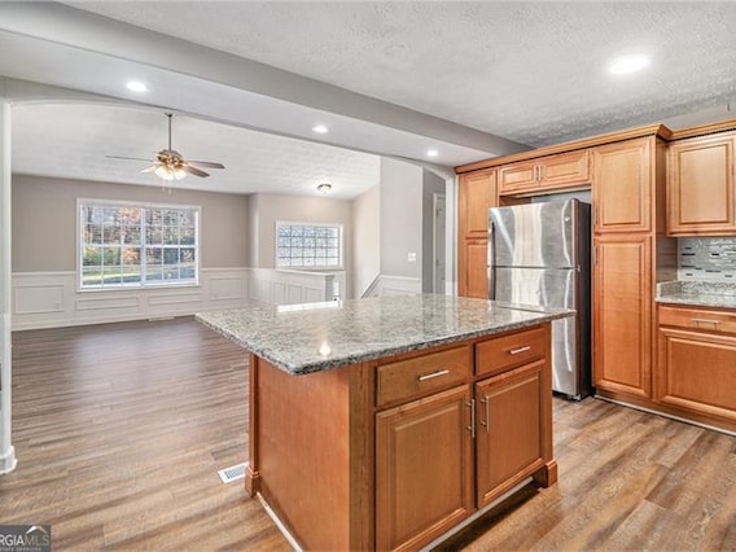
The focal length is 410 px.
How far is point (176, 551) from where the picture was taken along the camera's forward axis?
172cm

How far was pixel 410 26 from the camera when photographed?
2.16 meters

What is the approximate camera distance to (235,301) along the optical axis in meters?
8.52

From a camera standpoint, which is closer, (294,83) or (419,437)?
(419,437)

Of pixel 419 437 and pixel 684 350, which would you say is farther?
pixel 684 350

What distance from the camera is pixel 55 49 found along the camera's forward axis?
209 centimetres

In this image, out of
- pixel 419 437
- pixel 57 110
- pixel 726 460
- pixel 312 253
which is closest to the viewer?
pixel 419 437

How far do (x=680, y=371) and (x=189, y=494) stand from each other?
3255 millimetres

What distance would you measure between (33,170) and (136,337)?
9.95 ft

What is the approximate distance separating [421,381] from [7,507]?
2088 millimetres

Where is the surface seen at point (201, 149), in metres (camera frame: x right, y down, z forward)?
(-2.40, -1.83, 6.09)

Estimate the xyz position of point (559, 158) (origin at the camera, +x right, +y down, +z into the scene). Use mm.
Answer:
(1671, -1024, 3542)

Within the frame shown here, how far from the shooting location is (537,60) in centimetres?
249

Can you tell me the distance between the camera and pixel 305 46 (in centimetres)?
239

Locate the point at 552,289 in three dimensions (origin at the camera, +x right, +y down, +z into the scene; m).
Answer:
(1.56, 0.11, 3.42)

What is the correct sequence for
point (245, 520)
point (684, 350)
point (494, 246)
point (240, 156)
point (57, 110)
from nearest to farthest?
point (245, 520)
point (684, 350)
point (494, 246)
point (57, 110)
point (240, 156)

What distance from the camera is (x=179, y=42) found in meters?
2.32

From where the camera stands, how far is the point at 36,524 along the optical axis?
1.92 m

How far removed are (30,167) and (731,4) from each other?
7984 millimetres

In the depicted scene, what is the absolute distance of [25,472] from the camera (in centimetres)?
235

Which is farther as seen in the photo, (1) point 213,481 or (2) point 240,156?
(2) point 240,156

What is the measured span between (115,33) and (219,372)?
304 centimetres

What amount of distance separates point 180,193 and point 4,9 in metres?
6.22
